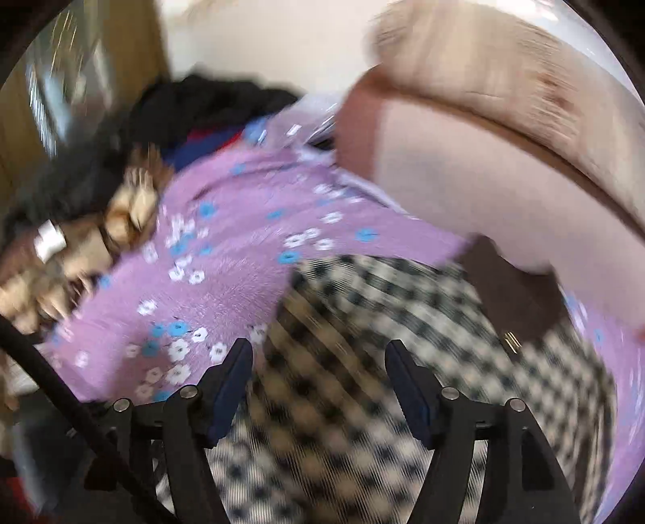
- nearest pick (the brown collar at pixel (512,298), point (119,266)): the brown collar at pixel (512,298)
